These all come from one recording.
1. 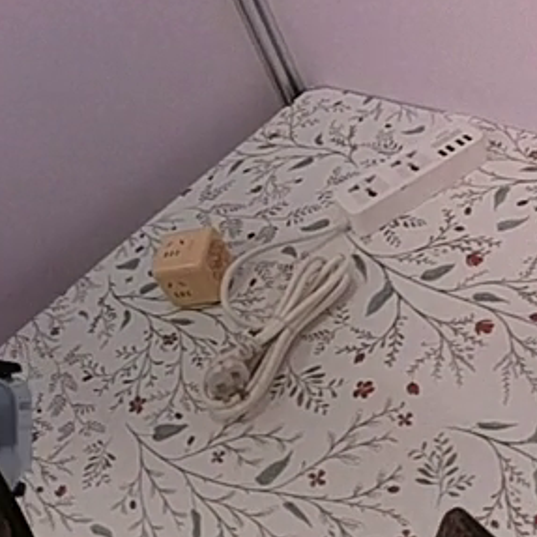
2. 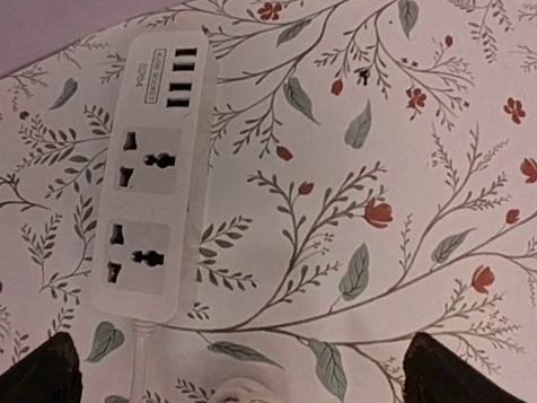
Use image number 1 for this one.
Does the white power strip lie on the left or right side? right
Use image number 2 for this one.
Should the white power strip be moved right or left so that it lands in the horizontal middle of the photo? right
